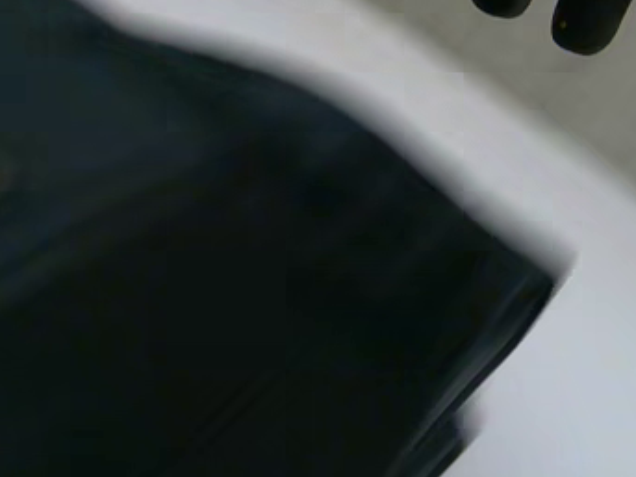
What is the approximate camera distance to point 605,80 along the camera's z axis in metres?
0.603

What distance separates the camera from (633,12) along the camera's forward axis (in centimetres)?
57.7

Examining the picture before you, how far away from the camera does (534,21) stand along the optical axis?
24.17 inches

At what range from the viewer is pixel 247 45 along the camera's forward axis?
1.821 ft

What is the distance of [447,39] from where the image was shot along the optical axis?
0.654 metres

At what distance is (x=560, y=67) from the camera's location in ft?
2.022

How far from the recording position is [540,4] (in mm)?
607

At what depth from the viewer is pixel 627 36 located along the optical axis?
0.583 metres

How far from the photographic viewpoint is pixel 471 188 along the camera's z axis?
52.6cm
